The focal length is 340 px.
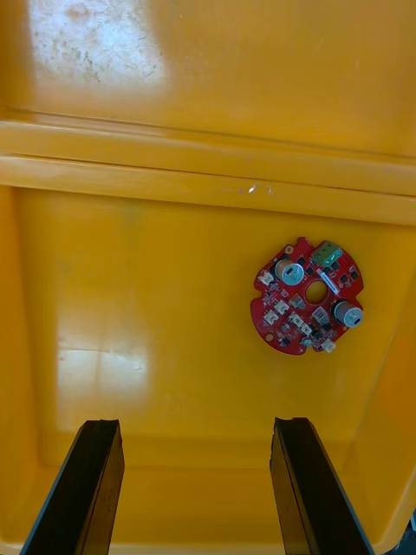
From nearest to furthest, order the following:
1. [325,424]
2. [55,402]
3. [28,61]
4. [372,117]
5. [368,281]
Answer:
[28,61] < [372,117] < [368,281] < [55,402] < [325,424]

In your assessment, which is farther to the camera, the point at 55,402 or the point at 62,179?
the point at 55,402

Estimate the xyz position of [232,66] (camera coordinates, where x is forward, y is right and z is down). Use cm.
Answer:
(20.8, 2.0, -12.5)

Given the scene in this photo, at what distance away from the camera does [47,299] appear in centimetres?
25.8

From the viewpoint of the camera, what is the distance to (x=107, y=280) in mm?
254

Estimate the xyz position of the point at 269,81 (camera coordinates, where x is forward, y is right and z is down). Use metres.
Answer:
(0.212, 0.043, -0.118)

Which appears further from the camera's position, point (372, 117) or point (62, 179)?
point (372, 117)

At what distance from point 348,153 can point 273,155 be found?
0.092 metres

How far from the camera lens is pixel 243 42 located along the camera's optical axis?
203 millimetres

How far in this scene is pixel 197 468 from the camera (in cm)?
33.1

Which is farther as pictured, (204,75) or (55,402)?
(55,402)

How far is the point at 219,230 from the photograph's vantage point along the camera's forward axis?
0.244 metres

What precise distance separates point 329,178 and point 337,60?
0.309 ft

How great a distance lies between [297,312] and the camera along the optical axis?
10.14 inches

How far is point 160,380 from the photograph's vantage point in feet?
0.948

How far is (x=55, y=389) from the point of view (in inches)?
11.39

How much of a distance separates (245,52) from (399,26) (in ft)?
0.311

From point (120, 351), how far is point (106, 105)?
0.597 ft

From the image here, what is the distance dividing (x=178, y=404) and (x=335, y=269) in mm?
176

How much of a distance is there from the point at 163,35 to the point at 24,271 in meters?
0.183

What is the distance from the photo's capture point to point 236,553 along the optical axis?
10.88 inches

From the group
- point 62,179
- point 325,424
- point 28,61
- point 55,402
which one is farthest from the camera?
point 325,424

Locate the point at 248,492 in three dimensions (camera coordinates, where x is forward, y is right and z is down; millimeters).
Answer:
(318, 46, 210)
